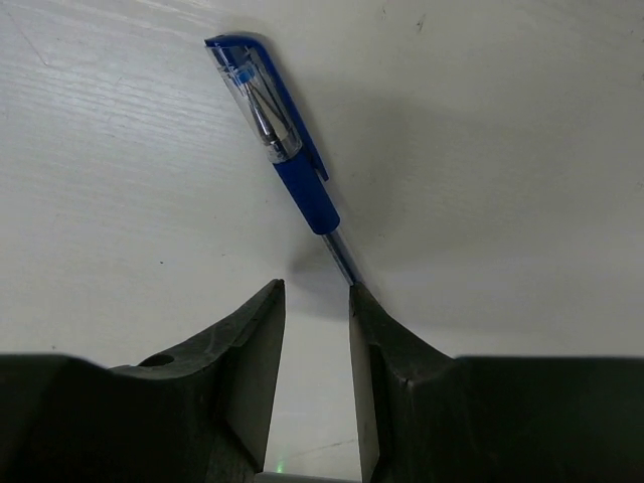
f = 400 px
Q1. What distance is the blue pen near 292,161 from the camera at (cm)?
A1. 11.5 centimetres.

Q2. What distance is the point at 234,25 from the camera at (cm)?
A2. 9.6 centimetres.

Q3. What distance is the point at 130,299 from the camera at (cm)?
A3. 16.4 centimetres.

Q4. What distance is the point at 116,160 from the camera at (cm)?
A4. 12.0 centimetres.

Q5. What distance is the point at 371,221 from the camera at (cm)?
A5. 13.7 centimetres.

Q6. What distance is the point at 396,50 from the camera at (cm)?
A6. 10.0 centimetres.

